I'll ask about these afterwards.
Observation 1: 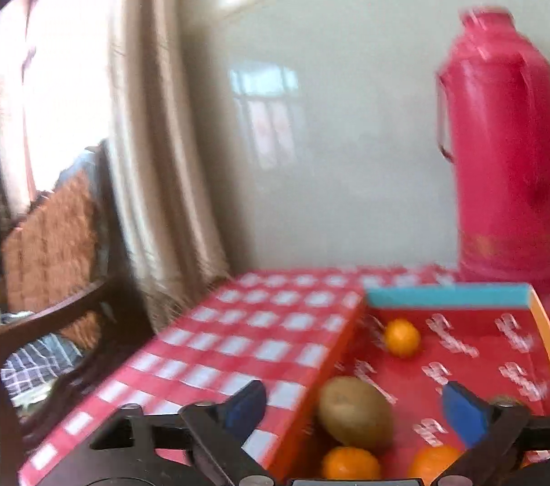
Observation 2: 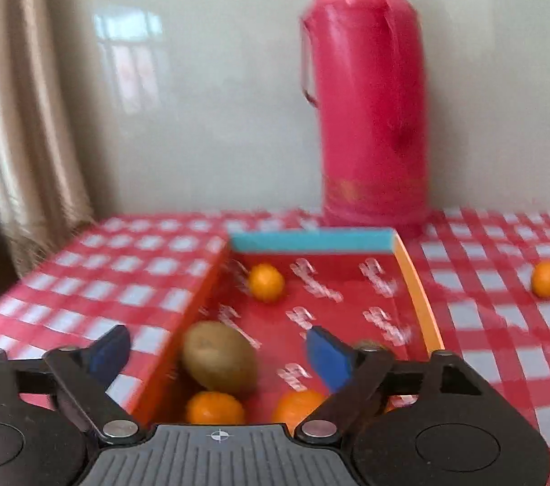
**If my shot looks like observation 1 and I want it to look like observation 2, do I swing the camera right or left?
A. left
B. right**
B.

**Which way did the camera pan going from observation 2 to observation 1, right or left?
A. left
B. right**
A.

